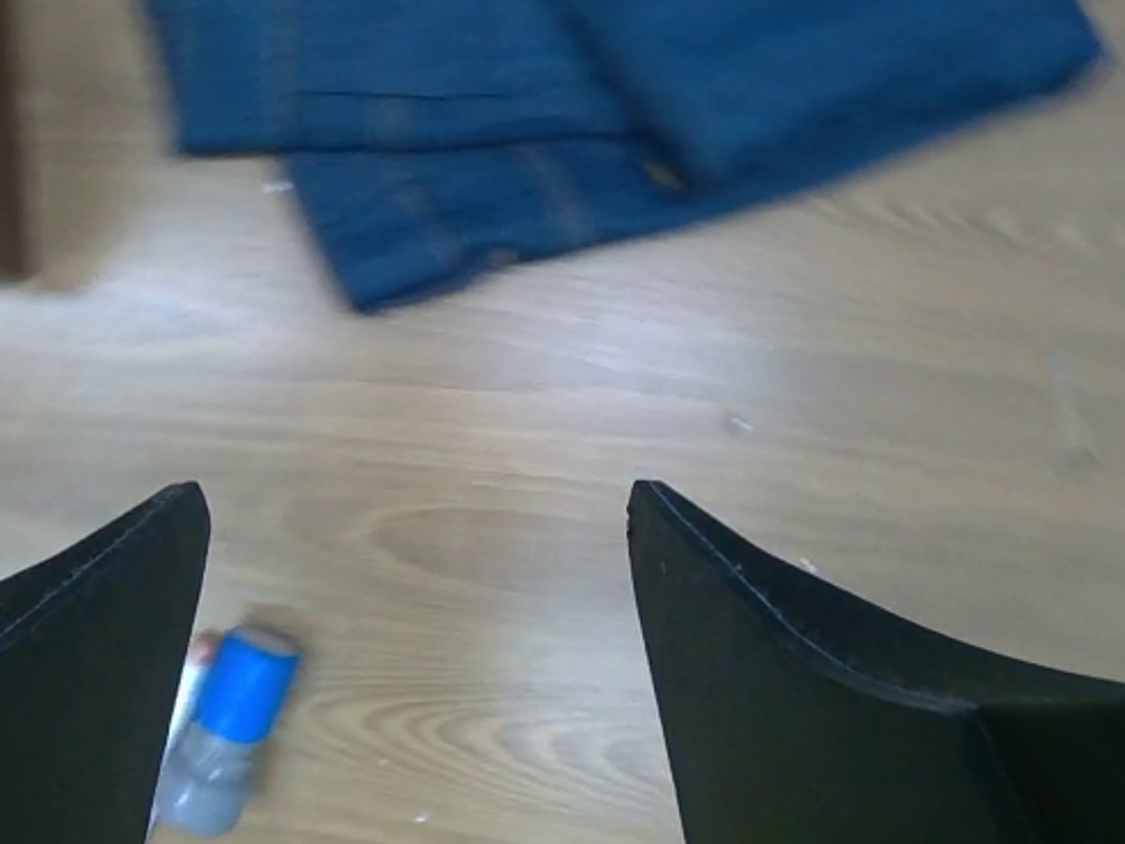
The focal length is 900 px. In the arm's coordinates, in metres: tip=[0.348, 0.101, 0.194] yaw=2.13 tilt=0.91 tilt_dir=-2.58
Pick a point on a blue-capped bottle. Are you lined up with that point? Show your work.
Blue-capped bottle: at (202, 794)
Going straight down, the gripper lands at: (435, 459)
Error right in the picture ~ -0.078 m
Error up in the picture ~ -0.111 m
Picture right, in the arm's axes = (cos(yaw), sin(yaw)) = (cos(2.13), sin(2.13)) = (-0.531, 0.848)
Picture up, in the arm's axes = (-sin(yaw), cos(yaw)) = (-0.848, -0.531)
Move = error right * picture right + error up * picture up = -0.078 * (-0.531, 0.848) + (-0.111) * (-0.848, -0.531) = (0.136, -0.007) m
Target = tip + move = (0.348, 0.101) + (0.136, -0.007) = (0.484, 0.094) m
Length of the move = sqrt(0.136**2 + (-0.007)**2) = 0.136 m
Lined up (within 0.02 m)? 0.136 >= 0.02, so no
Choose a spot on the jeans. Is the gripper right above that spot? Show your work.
Jeans: at (506, 49)
Going straight down, the gripper lands at: (435, 459)
Error right in the picture ~ 0.027 m
Error up in the picture ~ 0.143 m
Picture right, in the arm's axes = (cos(yaw), sin(yaw)) = (cos(2.13), sin(2.13)) = (-0.531, 0.848)
Picture up, in the arm's axes = (-sin(yaw), cos(yaw)) = (-0.848, -0.531)
Move = error right * picture right + error up * picture up = 0.027 * (-0.531, 0.848) + 0.143 * (-0.848, -0.531) = (-0.136, -0.053) m
Target = tip + move = (0.348, 0.101) + (-0.136, -0.053) = (0.212, 0.048) m
Length of the move = sqrt((-0.136)**2 + (-0.053)**2) = 0.146 m
Lined up (within 0.02 m)? 0.146 >= 0.02, so no
